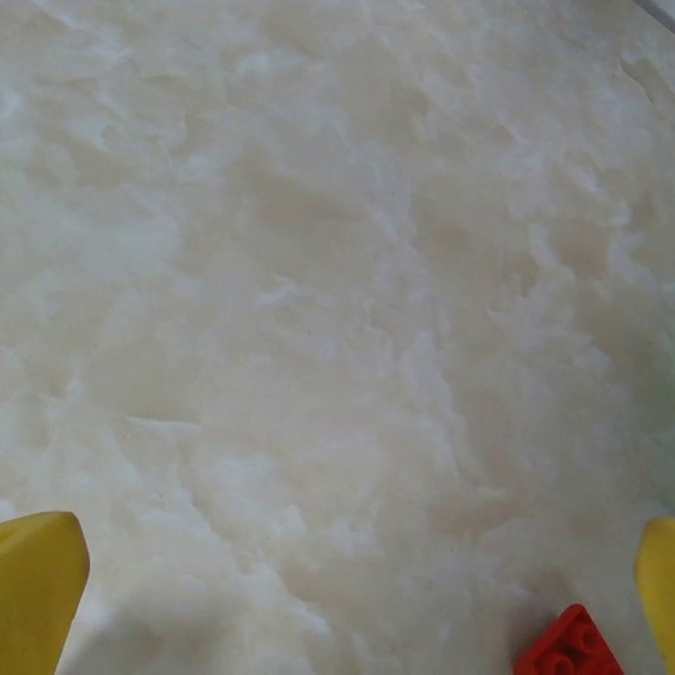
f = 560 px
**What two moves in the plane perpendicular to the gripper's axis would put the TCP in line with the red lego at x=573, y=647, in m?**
right by 0.077, down by 0.115

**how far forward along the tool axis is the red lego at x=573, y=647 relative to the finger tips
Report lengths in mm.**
61

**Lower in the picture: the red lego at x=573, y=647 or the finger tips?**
the red lego at x=573, y=647

